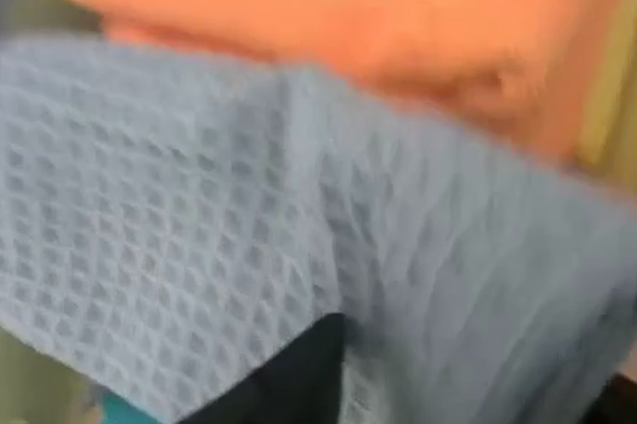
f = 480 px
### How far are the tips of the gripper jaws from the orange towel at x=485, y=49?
6.5 centimeters

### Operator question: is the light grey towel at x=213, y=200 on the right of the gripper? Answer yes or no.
no

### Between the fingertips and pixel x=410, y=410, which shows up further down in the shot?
pixel x=410, y=410

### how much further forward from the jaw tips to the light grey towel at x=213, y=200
2.4 centimeters

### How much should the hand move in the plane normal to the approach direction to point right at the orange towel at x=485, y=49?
right: 1.4 centimeters / up: 6.2 centimeters

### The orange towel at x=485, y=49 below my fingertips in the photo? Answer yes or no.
no

